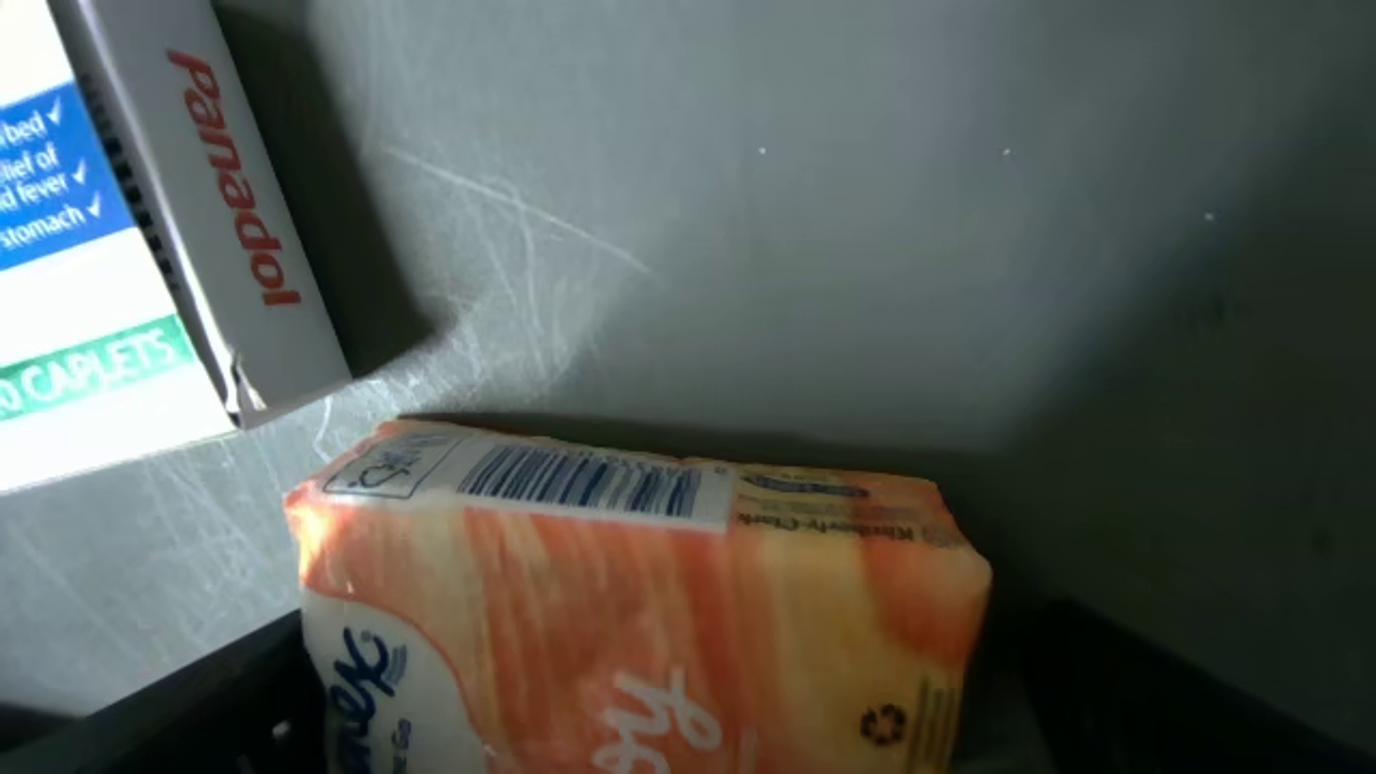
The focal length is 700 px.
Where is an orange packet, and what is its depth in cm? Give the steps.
Position in the image: (590, 609)
Opposite edges: (304, 597), (985, 597)
Apparent size = 985 - 304 = 681 px
True size ≈ 7.1 cm
Depth = focal length * true size / apparent size = 700 * 7.1 / 681 = 7.3 cm
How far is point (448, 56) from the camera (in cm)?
8.3
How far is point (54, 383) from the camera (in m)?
0.07
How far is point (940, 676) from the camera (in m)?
0.07
